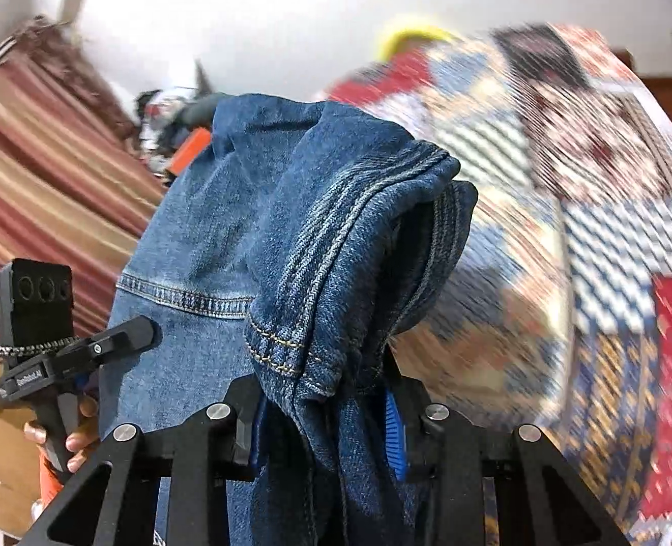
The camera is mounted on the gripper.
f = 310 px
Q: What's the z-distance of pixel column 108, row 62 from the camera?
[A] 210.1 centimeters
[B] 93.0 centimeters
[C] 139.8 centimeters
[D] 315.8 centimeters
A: C
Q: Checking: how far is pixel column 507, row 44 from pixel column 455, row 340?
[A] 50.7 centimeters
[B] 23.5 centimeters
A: A
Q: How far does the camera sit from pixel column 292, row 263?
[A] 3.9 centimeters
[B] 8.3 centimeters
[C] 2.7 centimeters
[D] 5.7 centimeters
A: B
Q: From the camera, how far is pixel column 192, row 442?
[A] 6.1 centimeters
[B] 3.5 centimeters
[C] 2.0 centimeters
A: A
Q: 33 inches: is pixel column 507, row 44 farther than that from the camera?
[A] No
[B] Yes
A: A
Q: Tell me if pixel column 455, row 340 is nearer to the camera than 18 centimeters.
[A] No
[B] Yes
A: A
